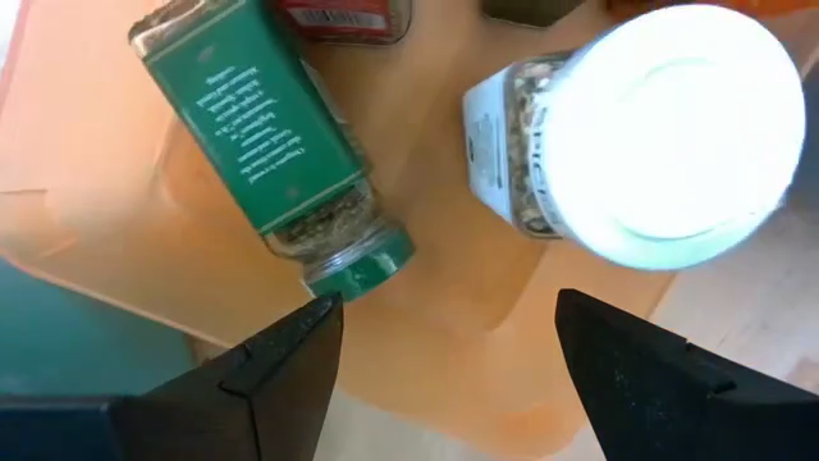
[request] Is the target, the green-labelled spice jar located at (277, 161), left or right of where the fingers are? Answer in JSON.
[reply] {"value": "left"}
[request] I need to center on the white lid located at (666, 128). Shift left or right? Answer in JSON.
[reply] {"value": "right"}
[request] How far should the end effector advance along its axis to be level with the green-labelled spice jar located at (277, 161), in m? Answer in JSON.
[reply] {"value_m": 0.039}
